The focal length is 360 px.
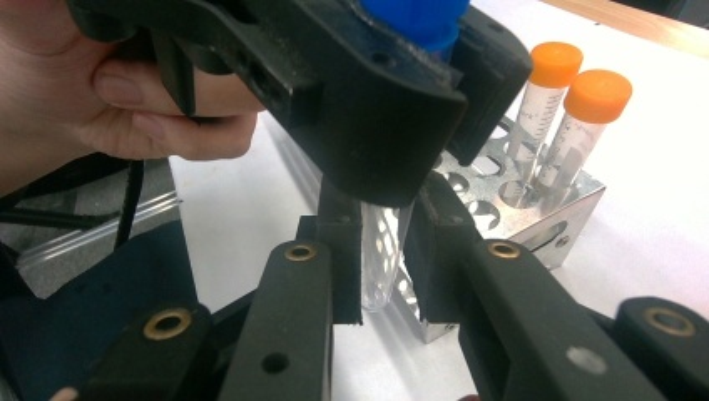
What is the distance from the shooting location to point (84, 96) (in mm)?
134

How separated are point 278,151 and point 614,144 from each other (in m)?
0.285

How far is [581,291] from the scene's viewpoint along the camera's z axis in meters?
0.215

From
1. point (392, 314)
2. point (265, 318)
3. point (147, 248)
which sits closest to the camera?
point (265, 318)

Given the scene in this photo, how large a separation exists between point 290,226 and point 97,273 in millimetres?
184

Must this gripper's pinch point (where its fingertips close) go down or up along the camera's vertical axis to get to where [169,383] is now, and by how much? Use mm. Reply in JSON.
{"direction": "down", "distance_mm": 18}

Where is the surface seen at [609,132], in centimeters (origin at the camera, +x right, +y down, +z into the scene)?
(21.1, -5.6, 29.9)

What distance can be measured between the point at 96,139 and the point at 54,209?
57.89 inches

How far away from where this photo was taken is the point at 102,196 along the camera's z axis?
1.295 meters

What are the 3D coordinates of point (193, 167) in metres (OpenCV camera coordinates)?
(-0.152, -0.030, 0.342)

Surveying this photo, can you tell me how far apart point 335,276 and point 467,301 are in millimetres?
29

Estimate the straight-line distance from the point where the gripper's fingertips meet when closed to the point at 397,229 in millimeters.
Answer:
23

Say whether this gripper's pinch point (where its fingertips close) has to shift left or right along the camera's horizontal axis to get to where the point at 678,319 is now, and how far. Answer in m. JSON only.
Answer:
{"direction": "right", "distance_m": 0.043}

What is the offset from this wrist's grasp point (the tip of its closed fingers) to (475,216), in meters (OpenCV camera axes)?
(0.049, 0.001, 0.059)

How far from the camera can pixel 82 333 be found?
10.79 inches

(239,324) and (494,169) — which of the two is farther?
(494,169)

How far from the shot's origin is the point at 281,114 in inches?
2.56

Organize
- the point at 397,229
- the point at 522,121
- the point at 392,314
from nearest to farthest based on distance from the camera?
1. the point at 397,229
2. the point at 522,121
3. the point at 392,314

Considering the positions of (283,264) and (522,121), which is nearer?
(283,264)

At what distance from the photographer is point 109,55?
123mm

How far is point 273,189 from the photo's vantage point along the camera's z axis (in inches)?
12.14

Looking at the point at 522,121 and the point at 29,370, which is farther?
the point at 29,370

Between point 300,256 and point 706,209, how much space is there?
29.5cm

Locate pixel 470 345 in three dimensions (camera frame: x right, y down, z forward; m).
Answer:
(0.025, 0.031, 0.077)

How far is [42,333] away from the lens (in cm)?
27.8

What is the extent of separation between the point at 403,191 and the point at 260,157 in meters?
0.292

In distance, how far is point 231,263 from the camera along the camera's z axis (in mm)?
264
